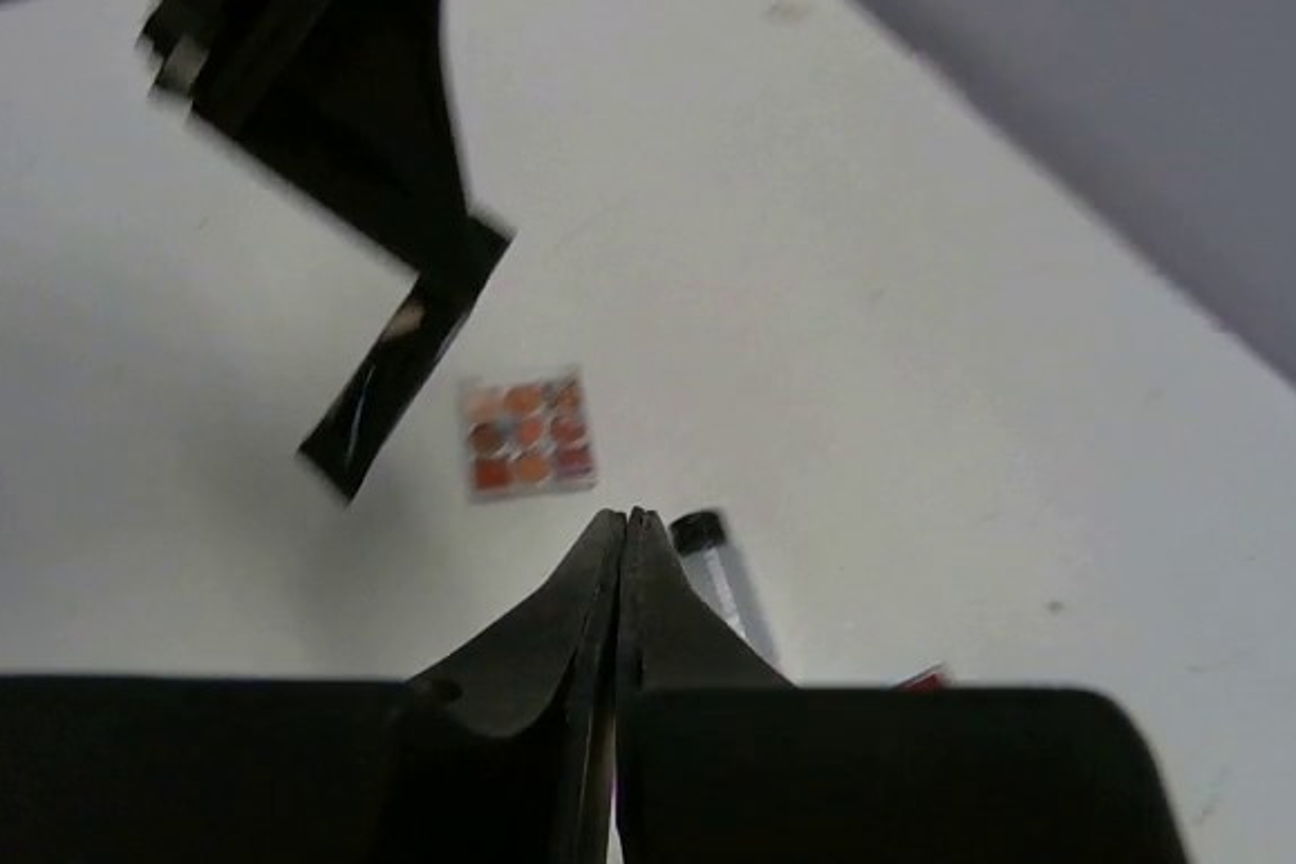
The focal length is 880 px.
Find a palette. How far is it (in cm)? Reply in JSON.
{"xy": [527, 433], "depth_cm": 46.9}
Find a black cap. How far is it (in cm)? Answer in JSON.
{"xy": [697, 533], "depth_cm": 42.2}
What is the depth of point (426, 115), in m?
0.242
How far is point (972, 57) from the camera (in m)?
0.630
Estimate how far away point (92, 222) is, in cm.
51.7
